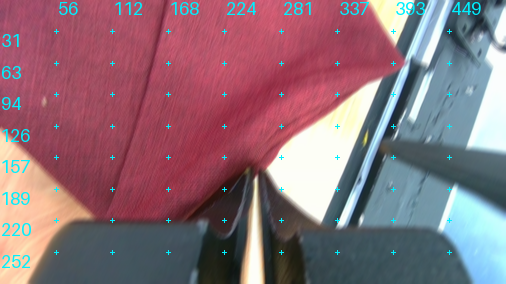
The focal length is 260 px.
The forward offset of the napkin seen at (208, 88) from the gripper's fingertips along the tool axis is 3.2 centimetres.
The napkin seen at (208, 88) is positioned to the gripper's left.
